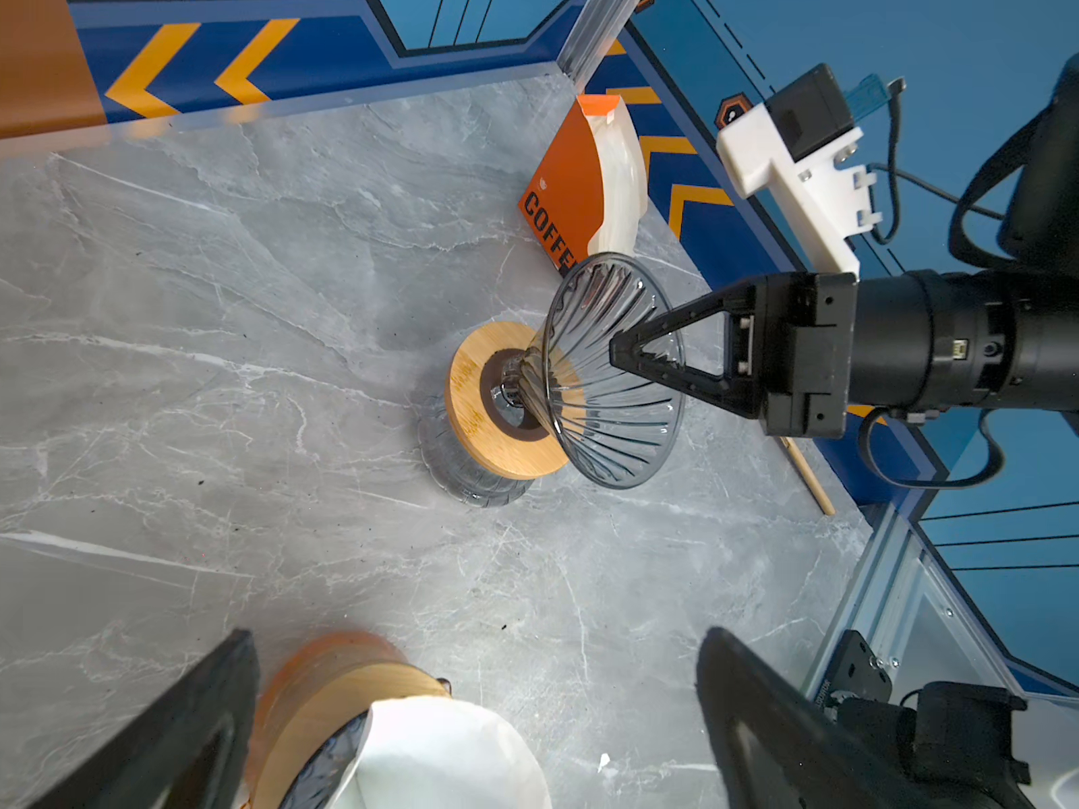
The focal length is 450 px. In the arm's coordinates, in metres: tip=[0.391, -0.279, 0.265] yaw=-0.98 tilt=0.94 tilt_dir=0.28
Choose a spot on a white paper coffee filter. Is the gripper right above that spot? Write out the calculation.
White paper coffee filter: pixel (440, 757)
Going straight down, the gripper lands at: (330, 625)
Error right in the picture ≈ 0.035 m
Error up in the picture ≈ -0.045 m
Picture right, in the arm's axes = (cos(yaw), sin(yaw)) = (cos(-0.98), sin(-0.98)) = (0.557, -0.830)
Picture up, in the arm's axes = (-sin(yaw), cos(yaw)) = (0.830, 0.557)
Move = error right × picture right + error up × picture up = 0.035 × (0.557, -0.830) + (-0.045) × (0.830, 0.557) = (-0.018, -0.054) m
Target = tip + move = (0.391, -0.279) + (-0.018, -0.054) = (0.373, -0.333) m
Length of the move = √((-0.018)² + (-0.054)²) = 0.057 m
Lined up (within 0.02 m)? 0.057 ≥ 0.02, so no
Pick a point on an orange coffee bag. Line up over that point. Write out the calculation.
Orange coffee bag: pixel (572, 189)
Going straight down, the gripper lands at: (330, 625)
Error right in the picture ≈ 0.169 m
Error up in the picture ≈ 0.352 m
Picture right, in the arm's axes = (cos(yaw), sin(yaw)) = (cos(-0.98), sin(-0.98)) = (0.557, -0.830)
Picture up, in the arm's axes = (-sin(yaw), cos(yaw)) = (0.830, 0.557)
Move = error right × picture right + error up × picture up = 0.169 × (0.557, -0.830) + 0.352 × (0.830, 0.557) = (0.386, 0.056) m
Target = tip + move = (0.391, -0.279) + (0.386, 0.056) = (0.777, -0.223) m
Length of the move = √(0.386² + 0.056²) = 0.390 m
Lined up to begin with (within 0.02 m)? 0.390 ≥ 0.02, so no
